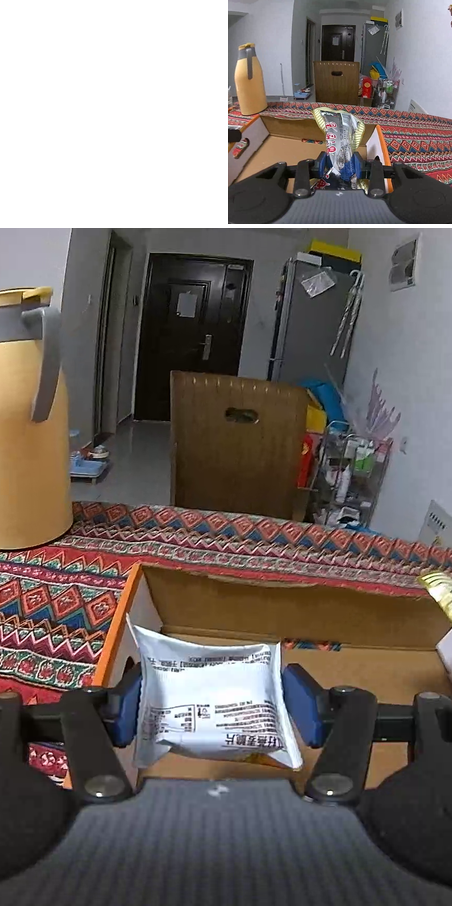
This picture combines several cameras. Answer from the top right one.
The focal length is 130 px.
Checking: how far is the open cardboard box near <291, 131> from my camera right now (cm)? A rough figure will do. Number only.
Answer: 33
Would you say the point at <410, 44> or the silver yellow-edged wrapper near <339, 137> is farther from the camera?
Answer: point at <410, 44>
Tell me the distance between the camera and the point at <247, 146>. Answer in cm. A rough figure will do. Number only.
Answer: 25
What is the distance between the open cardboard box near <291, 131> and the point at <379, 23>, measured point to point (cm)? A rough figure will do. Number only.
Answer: 305
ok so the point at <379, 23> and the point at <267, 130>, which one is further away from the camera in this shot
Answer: point at <379, 23>
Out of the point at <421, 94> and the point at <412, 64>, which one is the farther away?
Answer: point at <412, 64>
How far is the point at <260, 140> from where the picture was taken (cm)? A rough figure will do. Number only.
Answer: 30
